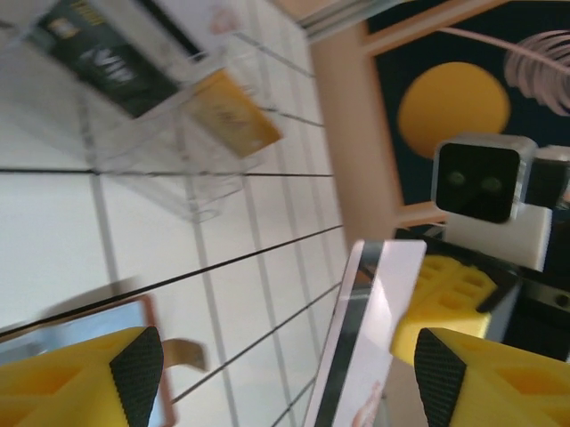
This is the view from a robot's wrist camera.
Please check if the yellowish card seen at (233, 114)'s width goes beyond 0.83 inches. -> Yes.
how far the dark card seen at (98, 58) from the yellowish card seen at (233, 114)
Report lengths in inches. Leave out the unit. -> 4.4
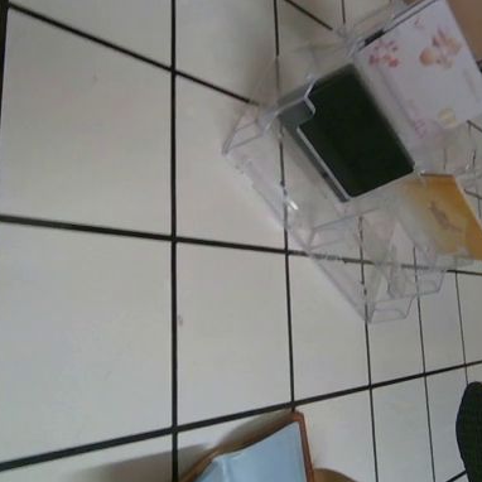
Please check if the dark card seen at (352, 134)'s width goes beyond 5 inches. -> No.
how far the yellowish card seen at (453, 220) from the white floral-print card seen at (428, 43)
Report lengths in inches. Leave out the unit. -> 4.9
